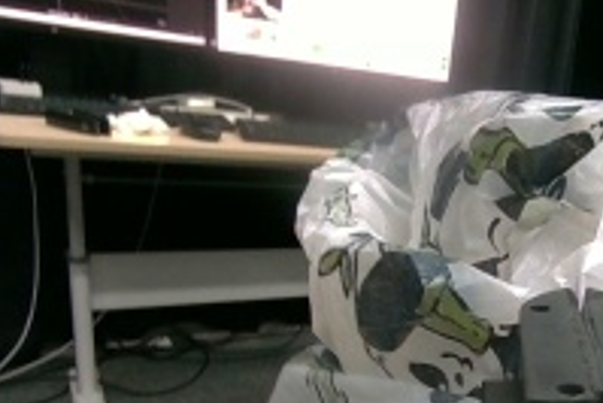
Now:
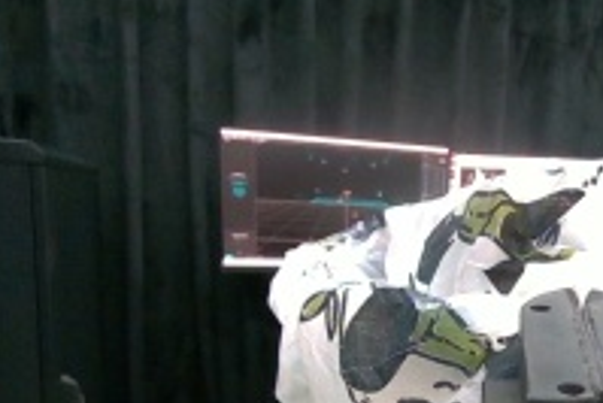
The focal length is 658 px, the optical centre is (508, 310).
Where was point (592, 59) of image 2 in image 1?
out of view
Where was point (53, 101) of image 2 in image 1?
out of view
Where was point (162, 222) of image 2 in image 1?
out of view
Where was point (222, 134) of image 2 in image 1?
out of view
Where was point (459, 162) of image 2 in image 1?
out of view
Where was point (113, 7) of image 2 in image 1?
out of view
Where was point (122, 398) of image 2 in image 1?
out of view
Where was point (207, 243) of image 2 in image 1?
out of view
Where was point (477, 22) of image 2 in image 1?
out of view
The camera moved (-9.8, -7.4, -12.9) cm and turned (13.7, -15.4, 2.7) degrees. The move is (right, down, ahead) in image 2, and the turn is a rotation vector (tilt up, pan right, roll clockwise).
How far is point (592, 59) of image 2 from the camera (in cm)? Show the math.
In image 1: out of view, so can't triangulate
Estimated depth ≈ 218.3 cm
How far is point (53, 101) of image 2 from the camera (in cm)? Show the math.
In image 1: out of view, so can't triangulate
Estimated depth ≈ 168.2 cm
